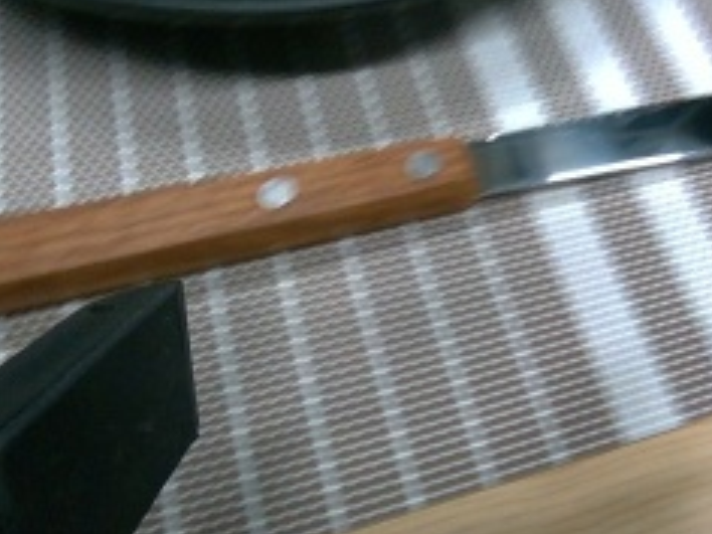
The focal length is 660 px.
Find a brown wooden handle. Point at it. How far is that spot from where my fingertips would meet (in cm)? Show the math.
Where the fingertips would meet: at (499, 330), depth ≈ 11.4 cm
Brown wooden handle: at (1, 263), depth ≈ 10.6 cm
Forward = object depth − fingertip depth = 10.6 − 11.4 = -0.8 cm
Right of the fingertips ≈ -8.2 cm
Down from the fingertips ≈ -1.1 cm
Total distance = √(forward² + right² + down²) = √((-0.8)² + (-8.2)² + (-1.1)²) = 8.3 cm
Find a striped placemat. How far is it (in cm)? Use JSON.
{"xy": [432, 354], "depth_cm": 11.8}
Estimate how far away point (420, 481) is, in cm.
10.9
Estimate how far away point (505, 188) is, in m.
0.13
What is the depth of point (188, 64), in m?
0.14
